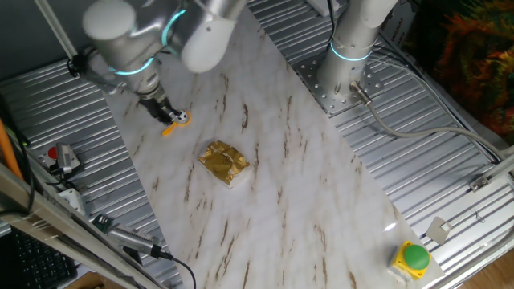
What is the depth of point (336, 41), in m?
1.069
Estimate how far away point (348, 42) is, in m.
1.032
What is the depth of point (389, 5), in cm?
92.5
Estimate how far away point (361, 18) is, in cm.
94.8
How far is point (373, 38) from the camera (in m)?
1.024
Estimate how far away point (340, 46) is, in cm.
106.6
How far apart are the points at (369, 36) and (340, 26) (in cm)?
8.1
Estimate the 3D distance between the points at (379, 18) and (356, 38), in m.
0.077
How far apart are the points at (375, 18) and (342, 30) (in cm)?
10.1
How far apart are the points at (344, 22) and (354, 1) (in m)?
0.081
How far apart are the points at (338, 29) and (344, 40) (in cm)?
3.5
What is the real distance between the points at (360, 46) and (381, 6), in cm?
14.1
